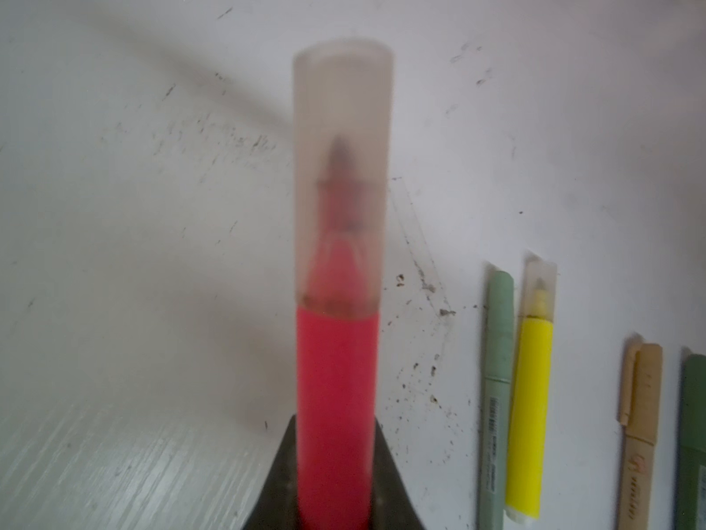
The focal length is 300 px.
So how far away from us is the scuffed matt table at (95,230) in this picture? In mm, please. 132
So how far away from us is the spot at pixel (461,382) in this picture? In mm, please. 169
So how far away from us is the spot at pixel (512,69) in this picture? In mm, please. 240
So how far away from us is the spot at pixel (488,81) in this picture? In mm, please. 229
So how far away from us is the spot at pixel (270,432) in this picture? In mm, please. 135
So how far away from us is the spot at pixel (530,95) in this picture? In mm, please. 239
